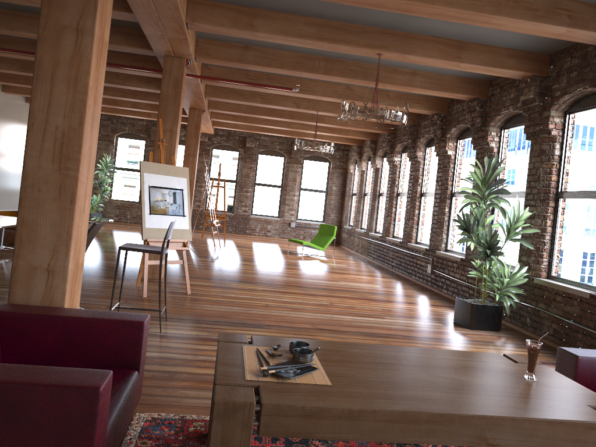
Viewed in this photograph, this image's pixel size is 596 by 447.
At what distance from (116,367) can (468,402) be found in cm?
167

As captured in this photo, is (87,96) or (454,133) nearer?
(87,96)

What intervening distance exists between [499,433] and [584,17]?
165 inches

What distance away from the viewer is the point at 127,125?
15921mm

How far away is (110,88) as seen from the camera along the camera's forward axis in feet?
36.8

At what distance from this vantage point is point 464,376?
2409 mm

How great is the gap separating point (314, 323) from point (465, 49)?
144 inches

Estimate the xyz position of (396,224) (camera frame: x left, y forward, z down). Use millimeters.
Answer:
(-2269, 11858, 568)

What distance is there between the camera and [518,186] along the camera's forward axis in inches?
278

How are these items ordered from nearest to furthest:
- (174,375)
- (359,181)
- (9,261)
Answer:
1. (174,375)
2. (9,261)
3. (359,181)

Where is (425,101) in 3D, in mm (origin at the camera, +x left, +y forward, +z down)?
(-2258, 9113, -1734)

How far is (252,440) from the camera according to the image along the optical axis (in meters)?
2.68

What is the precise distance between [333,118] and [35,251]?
965 cm

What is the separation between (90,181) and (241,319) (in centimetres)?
281

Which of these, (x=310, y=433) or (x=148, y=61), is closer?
(x=310, y=433)

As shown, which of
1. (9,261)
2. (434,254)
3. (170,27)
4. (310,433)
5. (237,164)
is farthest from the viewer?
(237,164)

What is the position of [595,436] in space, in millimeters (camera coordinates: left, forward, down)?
(-1161, 2015, 927)

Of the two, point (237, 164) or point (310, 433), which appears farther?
point (237, 164)

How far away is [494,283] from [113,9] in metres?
5.53

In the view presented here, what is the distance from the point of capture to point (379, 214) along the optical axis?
43.7ft

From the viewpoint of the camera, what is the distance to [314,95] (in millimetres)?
8854

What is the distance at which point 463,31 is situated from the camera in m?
5.82

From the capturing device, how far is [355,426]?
1.89 meters
